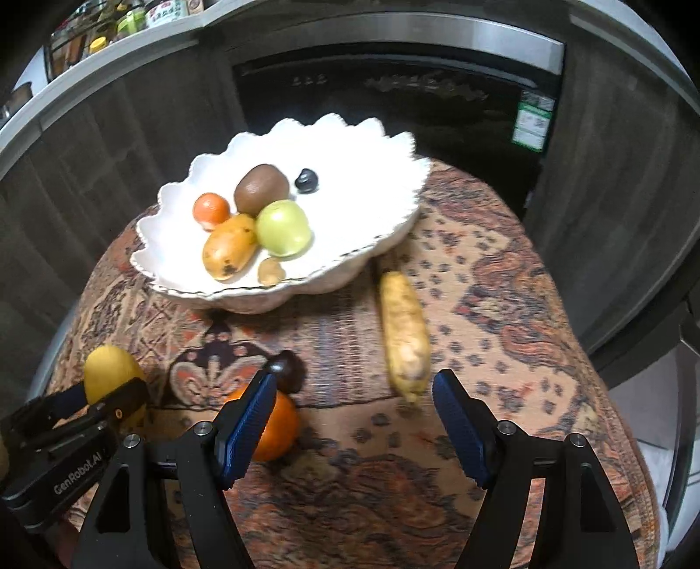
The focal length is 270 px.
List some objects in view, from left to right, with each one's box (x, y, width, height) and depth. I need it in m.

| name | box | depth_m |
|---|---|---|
| white scalloped bowl | [131, 114, 299, 200] | 0.274 |
| orange fruit | [192, 193, 39, 39] | 0.241 |
| orange fruit | [227, 386, 73, 76] | 0.130 |
| brown kiwi | [234, 164, 56, 53] | 0.237 |
| black oven | [234, 42, 326, 176] | 0.274 |
| green apple | [256, 200, 56, 57] | 0.209 |
| small beige fruit | [258, 257, 28, 30] | 0.205 |
| dark purple fruit | [262, 350, 44, 44] | 0.163 |
| dark blueberry | [294, 168, 24, 26] | 0.276 |
| yellow banana | [380, 271, 50, 133] | 0.162 |

